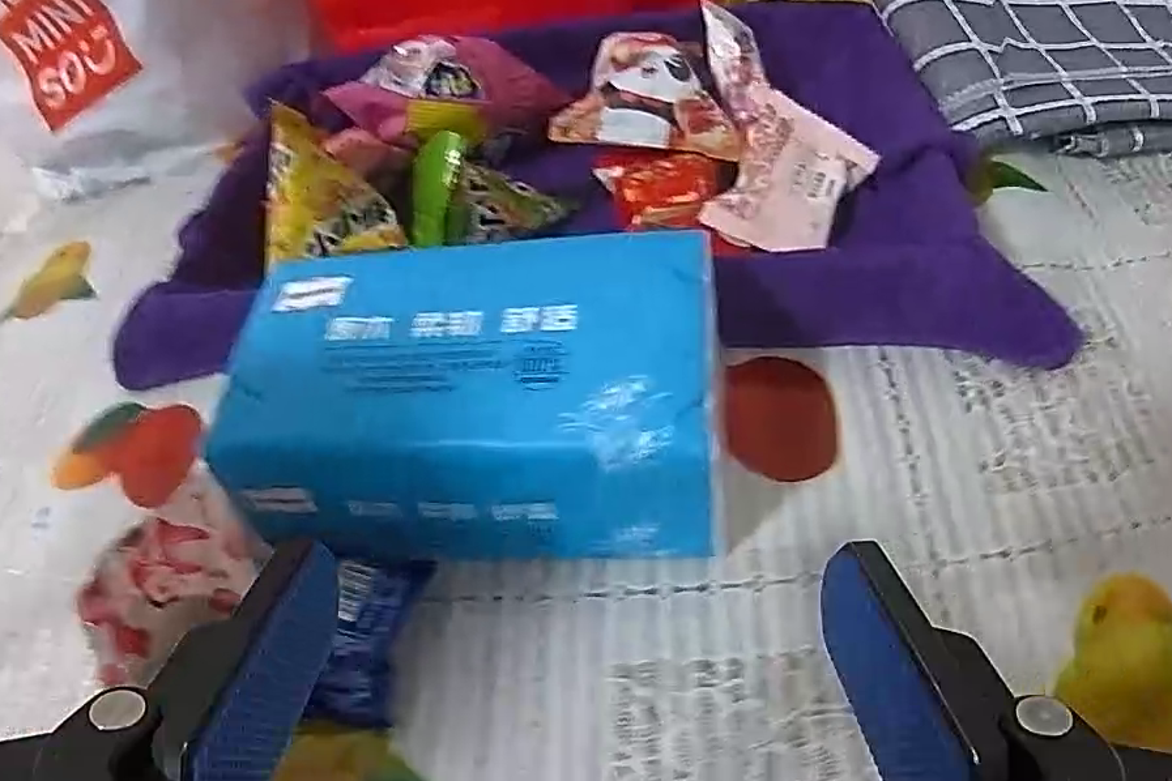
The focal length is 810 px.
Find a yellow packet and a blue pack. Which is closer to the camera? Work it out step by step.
Yellow packet: pixel (320, 209), depth: about 31.9 cm
Blue pack: pixel (510, 397), depth: about 21.5 cm
Compare the depths: 21.5 < 31.9
Answer: blue pack
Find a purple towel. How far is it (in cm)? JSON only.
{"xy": [908, 268], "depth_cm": 25.8}
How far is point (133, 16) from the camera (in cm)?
37.5
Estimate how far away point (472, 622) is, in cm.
23.4
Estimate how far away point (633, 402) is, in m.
0.208
